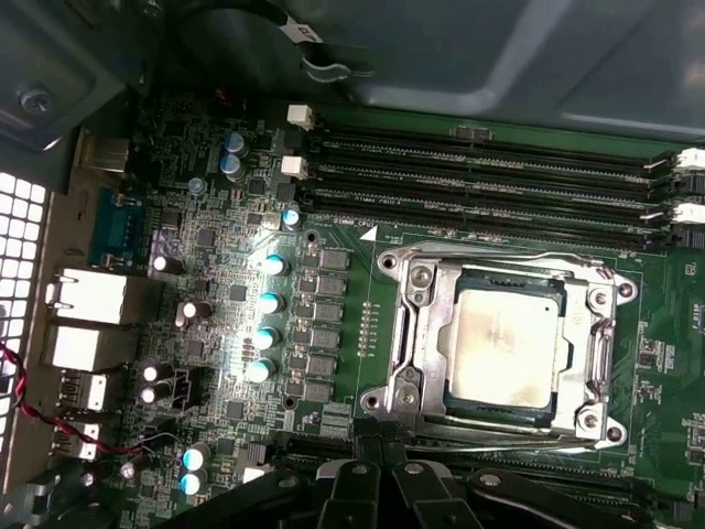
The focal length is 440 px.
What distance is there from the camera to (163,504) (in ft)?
0.56

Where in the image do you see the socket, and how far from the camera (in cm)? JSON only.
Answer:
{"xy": [496, 440], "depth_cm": 16.7}

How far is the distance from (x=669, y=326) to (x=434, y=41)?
0.14 metres

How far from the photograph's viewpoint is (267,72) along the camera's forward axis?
165 mm

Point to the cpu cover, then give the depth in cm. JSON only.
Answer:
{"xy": [412, 331], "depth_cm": 16.8}

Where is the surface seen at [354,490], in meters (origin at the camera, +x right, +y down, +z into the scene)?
(0.000, 0.050, 0.097)

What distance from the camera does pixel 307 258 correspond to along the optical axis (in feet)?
0.57

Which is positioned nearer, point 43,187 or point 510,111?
point 43,187

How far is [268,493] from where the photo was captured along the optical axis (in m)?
0.10

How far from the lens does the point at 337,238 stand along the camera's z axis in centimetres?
17.6

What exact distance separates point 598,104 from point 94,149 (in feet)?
0.61

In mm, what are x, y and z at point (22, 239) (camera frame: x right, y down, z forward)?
(-103, -10, 135)

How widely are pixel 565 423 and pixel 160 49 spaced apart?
198 millimetres

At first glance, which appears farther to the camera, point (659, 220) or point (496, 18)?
point (659, 220)

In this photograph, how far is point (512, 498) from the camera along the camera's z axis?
9.9 cm

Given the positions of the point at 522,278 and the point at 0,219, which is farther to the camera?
the point at 522,278

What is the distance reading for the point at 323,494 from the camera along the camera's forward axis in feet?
0.34

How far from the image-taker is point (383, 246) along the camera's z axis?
0.18 metres

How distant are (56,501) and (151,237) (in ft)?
0.34
